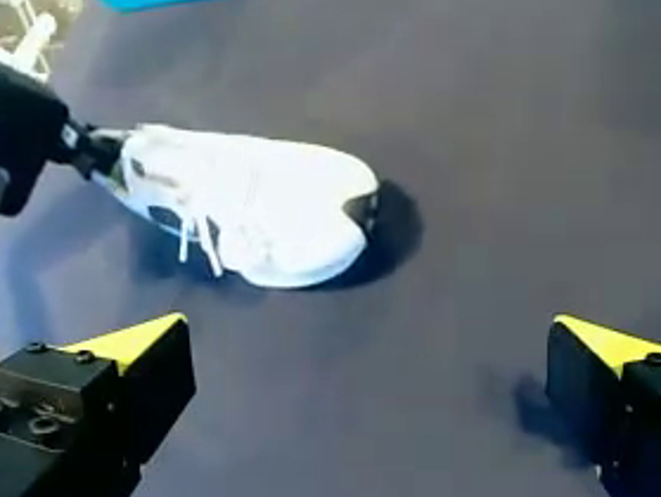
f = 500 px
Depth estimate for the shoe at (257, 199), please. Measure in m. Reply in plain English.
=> The depth of the shoe at (257, 199) is 0.33 m.
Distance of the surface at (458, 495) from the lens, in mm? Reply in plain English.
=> The surface at (458, 495) appears at a camera distance of 296 mm.
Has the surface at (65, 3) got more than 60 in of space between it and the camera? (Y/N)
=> Y
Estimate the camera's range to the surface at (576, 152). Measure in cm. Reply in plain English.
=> The range from the camera to the surface at (576, 152) is 30 cm.
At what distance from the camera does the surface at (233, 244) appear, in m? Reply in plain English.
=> Along the camera's viewing axis, the surface at (233, 244) is 0.36 m out.
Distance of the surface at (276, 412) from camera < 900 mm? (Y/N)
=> Y
